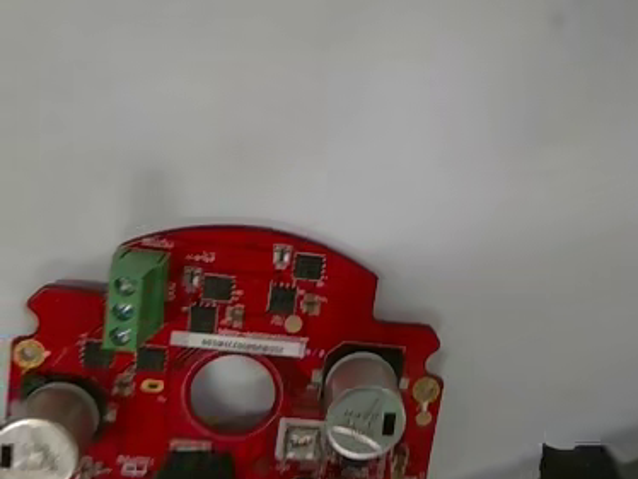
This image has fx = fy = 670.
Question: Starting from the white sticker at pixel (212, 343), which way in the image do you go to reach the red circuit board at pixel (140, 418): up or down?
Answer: down

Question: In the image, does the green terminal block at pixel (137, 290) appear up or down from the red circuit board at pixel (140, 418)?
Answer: up

